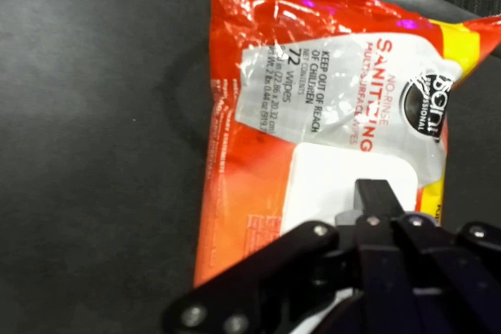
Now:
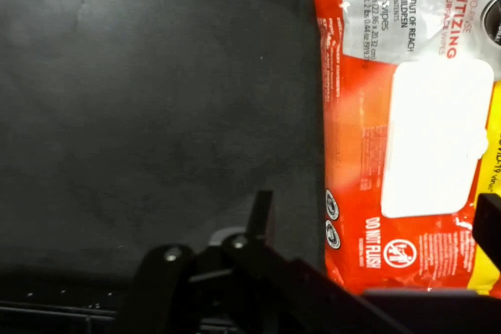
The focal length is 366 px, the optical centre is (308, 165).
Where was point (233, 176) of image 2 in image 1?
[61, 273]
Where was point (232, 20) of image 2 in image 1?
[106, 66]
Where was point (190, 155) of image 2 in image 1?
[0, 234]
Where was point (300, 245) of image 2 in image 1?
out of view
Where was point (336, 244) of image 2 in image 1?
out of view
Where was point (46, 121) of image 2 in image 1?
out of view
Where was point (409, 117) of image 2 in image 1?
[308, 210]
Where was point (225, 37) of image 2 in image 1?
[92, 84]
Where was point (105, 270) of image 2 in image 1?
out of view
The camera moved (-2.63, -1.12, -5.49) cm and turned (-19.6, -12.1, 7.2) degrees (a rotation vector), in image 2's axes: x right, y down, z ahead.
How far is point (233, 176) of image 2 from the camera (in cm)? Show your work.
Same point in image 1: (61, 273)
Lens distortion: small
With the camera's turn undone = (61, 273) rotated by (19.6, 12.1, -7.2) degrees = (175, 162)
Parallax in x = 175 - 233 = -58 px
Pixels from centre = 175 - 308 = -133 px
Depth = (focal length * move right - pixels from centre * move ahead) / parallax = (366 * (-2.63) - (-133) * (-5.49)) / (-58) = (-962.58 - 730.17) / (-58) = -1692.75 / (-58) = 29.2 cm
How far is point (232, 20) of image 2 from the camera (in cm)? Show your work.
Same point in image 1: (106, 66)
Lens distortion: small
With the camera's turn undone = (106, 66) rotated by (19.6, 12.1, -7.2) degrees = (158, -45)
Parallax in x = 158 - 232 = -74 px
Pixels from centre = 158 - 308 = -150 px
Depth = (focal length * move right - pixels from centre * move ahead) / parallax = (366 * (-2.63) - (-150) * (-5.49)) / (-74) = (-962.58 - 823.5) / (-74) = -1786.08 / (-74) = 24.1 cm
